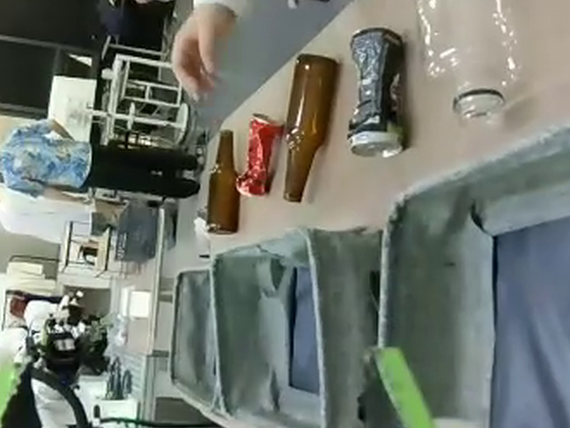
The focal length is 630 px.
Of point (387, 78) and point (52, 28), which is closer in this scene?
point (387, 78)

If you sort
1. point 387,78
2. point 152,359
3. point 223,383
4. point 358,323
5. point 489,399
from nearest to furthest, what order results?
1. point 489,399
2. point 358,323
3. point 387,78
4. point 223,383
5. point 152,359

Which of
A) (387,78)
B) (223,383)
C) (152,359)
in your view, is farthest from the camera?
(152,359)

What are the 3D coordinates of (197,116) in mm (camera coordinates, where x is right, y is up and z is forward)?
(-685, 775, 4875)

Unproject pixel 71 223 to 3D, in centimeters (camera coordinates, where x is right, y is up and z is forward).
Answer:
(-162.7, -8.0, 458.2)

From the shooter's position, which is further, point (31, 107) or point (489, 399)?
point (31, 107)

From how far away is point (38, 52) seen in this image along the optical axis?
5517mm

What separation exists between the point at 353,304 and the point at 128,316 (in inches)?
80.91

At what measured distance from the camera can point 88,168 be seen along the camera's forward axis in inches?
168.53

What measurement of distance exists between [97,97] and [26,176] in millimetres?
1173

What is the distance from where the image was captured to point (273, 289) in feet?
2.717

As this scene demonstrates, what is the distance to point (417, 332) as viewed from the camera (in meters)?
0.484

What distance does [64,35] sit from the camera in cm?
560.1

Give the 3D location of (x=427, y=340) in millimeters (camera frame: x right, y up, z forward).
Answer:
(116, -101, 488)

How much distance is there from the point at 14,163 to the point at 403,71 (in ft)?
12.934

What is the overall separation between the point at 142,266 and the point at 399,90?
1978mm

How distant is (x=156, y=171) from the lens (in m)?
4.514

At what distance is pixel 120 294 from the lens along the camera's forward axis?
257.3 cm

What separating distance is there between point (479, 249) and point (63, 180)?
410.8cm

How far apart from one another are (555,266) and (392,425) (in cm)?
34.8

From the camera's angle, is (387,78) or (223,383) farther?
(223,383)

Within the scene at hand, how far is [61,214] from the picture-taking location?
4569mm

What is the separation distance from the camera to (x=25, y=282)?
5083 mm
